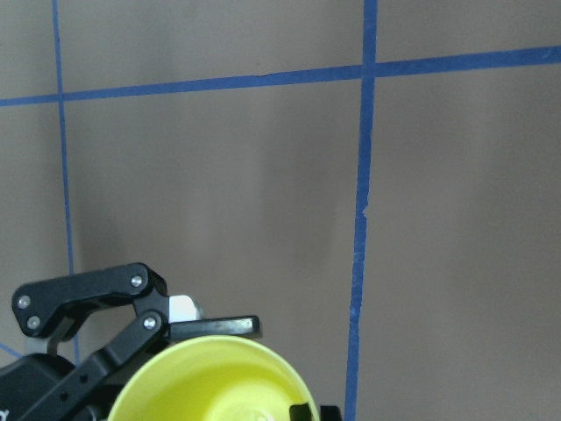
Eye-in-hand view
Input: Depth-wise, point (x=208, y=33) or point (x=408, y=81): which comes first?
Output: point (x=408, y=81)
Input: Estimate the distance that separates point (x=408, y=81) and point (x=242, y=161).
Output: roughly 15.6 centimetres
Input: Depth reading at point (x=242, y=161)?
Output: roughly 36.5 centimetres
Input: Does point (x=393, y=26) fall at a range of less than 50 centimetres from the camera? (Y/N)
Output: Y
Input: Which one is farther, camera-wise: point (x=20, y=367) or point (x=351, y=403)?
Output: point (x=351, y=403)
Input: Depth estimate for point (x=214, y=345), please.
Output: roughly 15.7 centimetres
